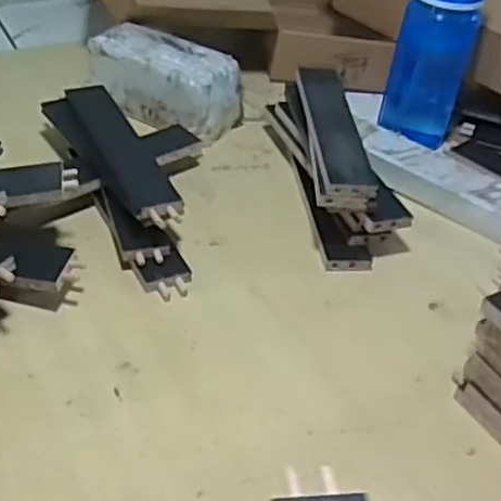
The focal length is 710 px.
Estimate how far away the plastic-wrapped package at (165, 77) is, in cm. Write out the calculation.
Endpoints: (88, 51), (243, 109)
True span: about 24.2 cm
Apparent span = sqrt((243 - 88)^2 + (109 - 51)^2) = 165 px
Depth = focal length * true span / apparent span = 710 * 24.2 / 165 = 104.1 cm
